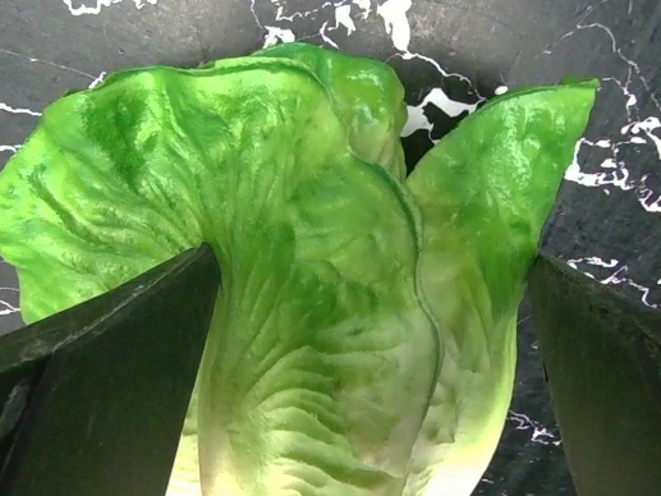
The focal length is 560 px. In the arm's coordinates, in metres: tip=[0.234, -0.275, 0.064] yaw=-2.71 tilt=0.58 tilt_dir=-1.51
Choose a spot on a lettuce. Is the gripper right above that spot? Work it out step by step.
Lettuce: at (293, 266)
Spot straight below the gripper: (370, 264)
Error right in the image ≈ -0.021 m
Error up in the image ≈ 0.009 m
Image right, in the arm's axes = (cos(yaw), sin(yaw)) = (cos(-2.71), sin(-2.71)) = (-0.908, -0.418)
Image up, in the arm's axes = (-sin(yaw), cos(yaw)) = (0.418, -0.908)
Move = error right × image right + error up × image up = -0.021 × (-0.908, -0.418) + 0.009 × (0.418, -0.908) = (0.023, 0.001) m
New position = tip + move = (0.234, -0.275) + (0.023, 0.001) = (0.257, -0.274) m
Distance to move = √(0.023² + 0.001²) = 0.023 m
Lined up (within 0.02 m)? 0.023 ≥ 0.02, so no
